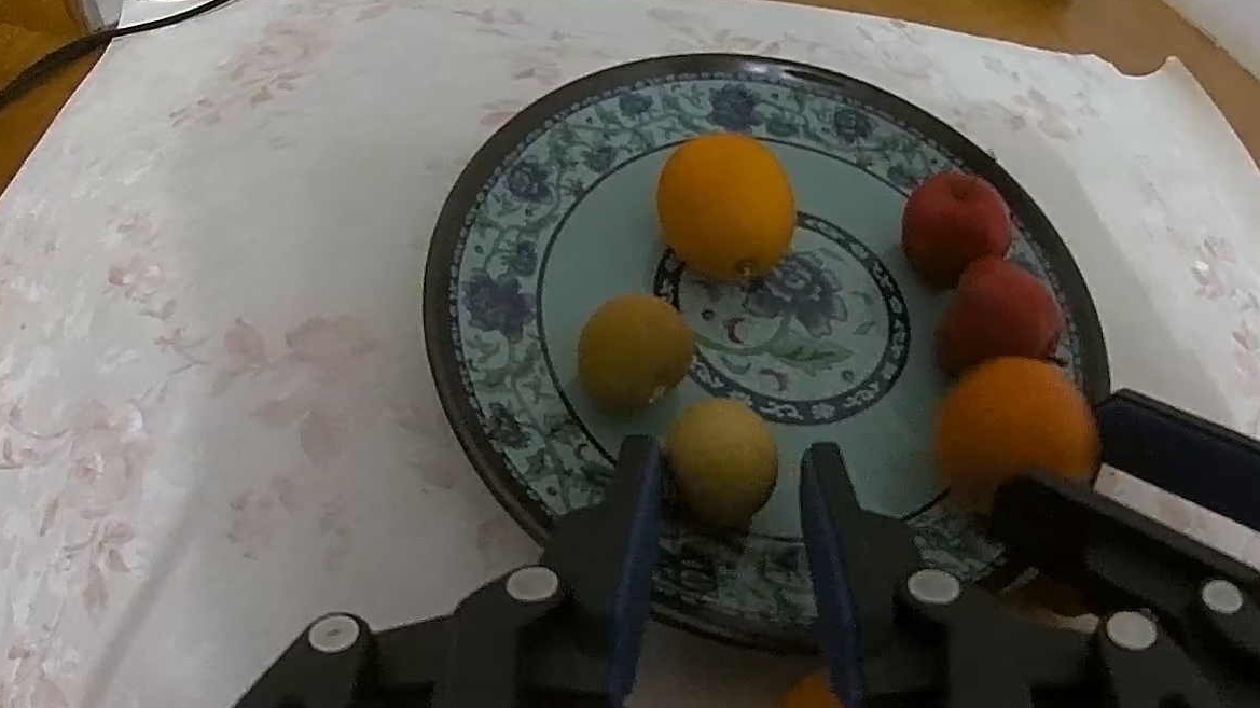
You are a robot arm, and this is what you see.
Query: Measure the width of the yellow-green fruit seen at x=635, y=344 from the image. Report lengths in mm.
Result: around 25 millimeters
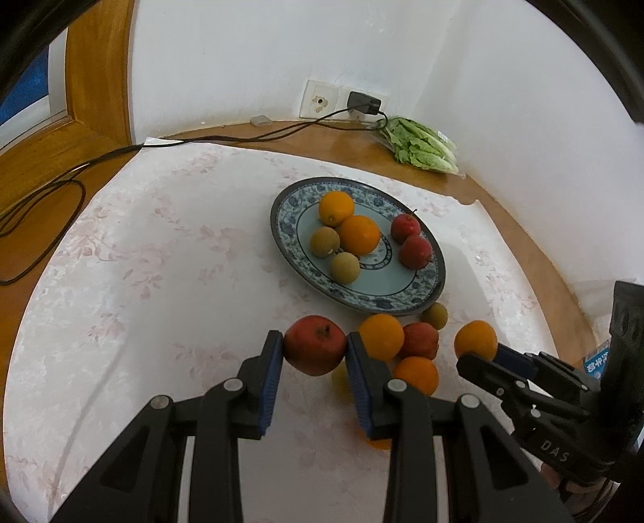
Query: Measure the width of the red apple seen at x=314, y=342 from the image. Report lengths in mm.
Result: around 28 millimeters
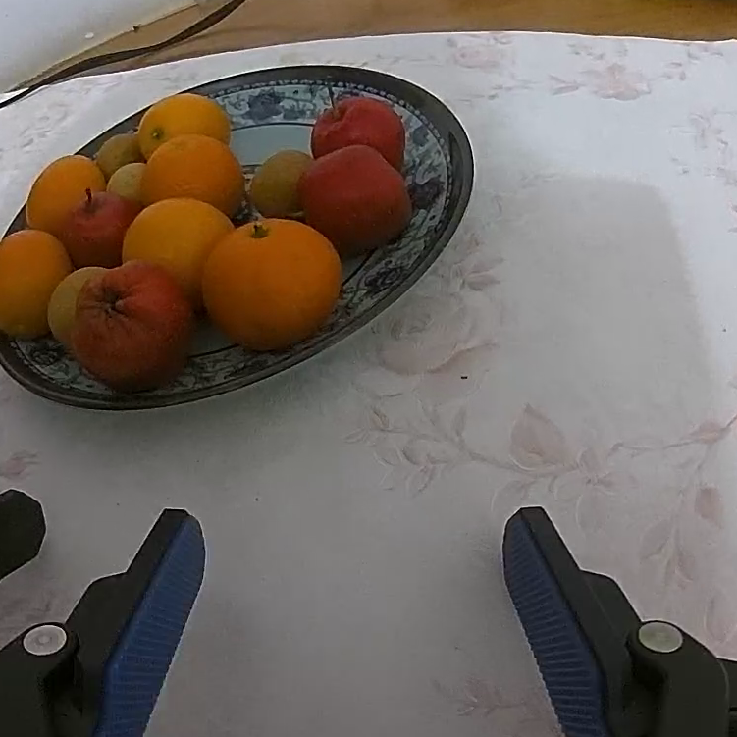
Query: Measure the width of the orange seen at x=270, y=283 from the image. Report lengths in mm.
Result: around 35 millimeters
